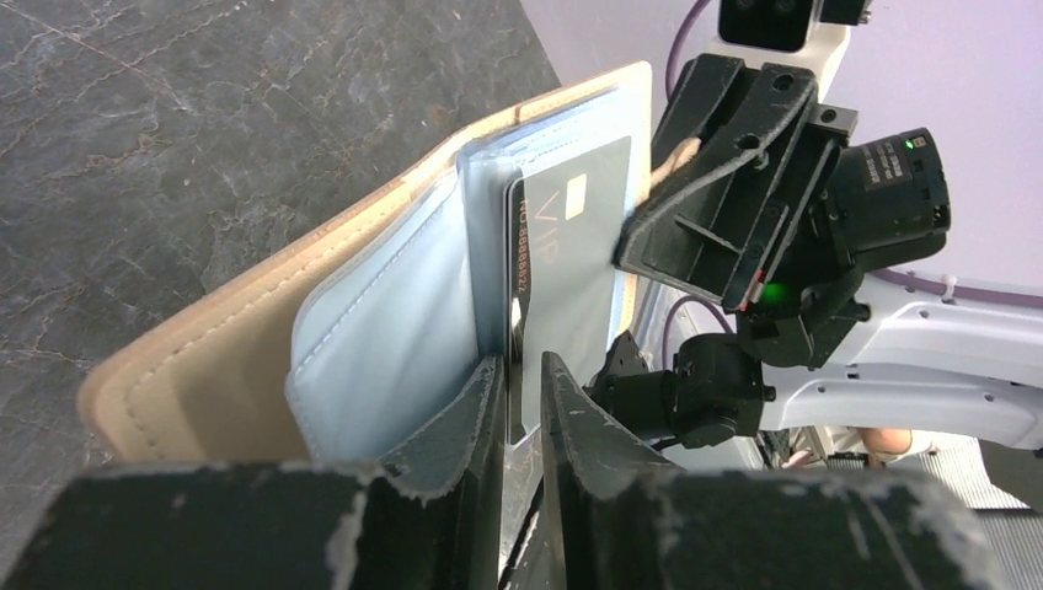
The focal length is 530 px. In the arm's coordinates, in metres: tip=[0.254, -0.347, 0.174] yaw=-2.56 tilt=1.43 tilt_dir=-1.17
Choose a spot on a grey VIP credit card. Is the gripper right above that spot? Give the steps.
Grey VIP credit card: at (572, 246)
Going straight down, the gripper lands at: (240, 439)
Error right in the picture ≈ -0.003 m
Error up in the picture ≈ 0.030 m
Picture right, in the arm's axes = (cos(yaw), sin(yaw)) = (cos(-2.56), sin(-2.56)) = (-0.836, -0.549)
Picture up, in the arm's axes = (-sin(yaw), cos(yaw)) = (0.549, -0.836)
Move = error right * picture right + error up * picture up = -0.003 * (-0.836, -0.549) + 0.030 * (0.549, -0.836) = (0.019, -0.023) m
New position = tip + move = (0.254, -0.347) + (0.019, -0.023) = (0.273, -0.370) m
Distance to move = sqrt(0.019^2 + (-0.023)^2) = 0.030 m
Lined up (within 0.02 m)? 0.030 >= 0.02, so no
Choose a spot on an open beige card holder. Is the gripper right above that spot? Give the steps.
Open beige card holder: at (223, 357)
Going straight down, the gripper lands at: (240, 439)
Error right in the picture ≈ -0.077 m
Error up in the picture ≈ -0.019 m (as if seen from straight overhead; perspective puts the point's pixel above the landing spot)
Picture right, in the arm's axes = (cos(yaw), sin(yaw)) = (cos(-2.56), sin(-2.56)) = (-0.836, -0.549)
Picture up, in the arm's axes = (-sin(yaw), cos(yaw)) = (0.549, -0.836)
Move = error right * picture right + error up * picture up = -0.077 * (-0.836, -0.549) + (-0.019) * (0.549, -0.836) = (0.054, 0.058) m
New position = tip + move = (0.254, -0.347) + (0.054, 0.058) = (0.308, -0.289) m
Distance to move = sqrt(0.054^2 + 0.058^2) = 0.079 m
Lined up (within 0.02 m)? 0.079 >= 0.02, so no
